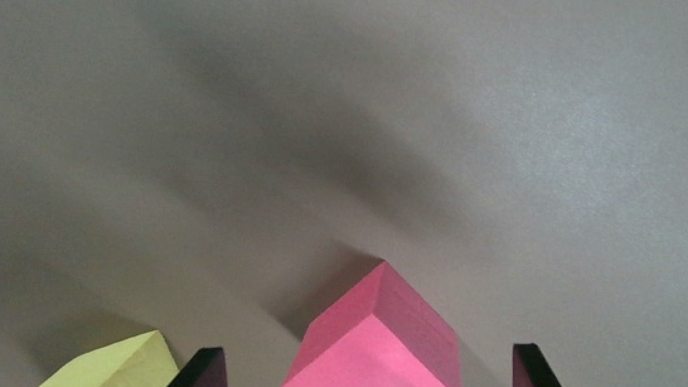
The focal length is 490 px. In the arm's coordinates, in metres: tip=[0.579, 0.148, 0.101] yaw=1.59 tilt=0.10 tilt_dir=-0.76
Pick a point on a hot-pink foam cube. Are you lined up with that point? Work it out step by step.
Hot-pink foam cube: pixel (376, 380)
Spot straight below the gripper: (394, 246)
Error right in the image ≈ -0.004 m
Error up in the image ≈ -0.042 m
Image right, in the arm's axes = (cos(yaw), sin(yaw)) = (cos(1.59), sin(1.59)) = (-0.019, 1.000)
Image up, in the arm's axes = (-sin(yaw), cos(yaw)) = (-1.000, -0.019)
Move = error right × image right + error up × image up = -0.004 × (-0.019, 1.000) + (-0.042) × (-1.000, -0.019) = (0.042, -0.003) m
Target = tip + move = (0.579, 0.148) + (0.042, -0.003) = (0.621, 0.145) m
Distance to move = √(0.042² + (-0.003)²) = 0.042 m
Lined up (within 0.02 m)? 0.042 ≥ 0.02, so no
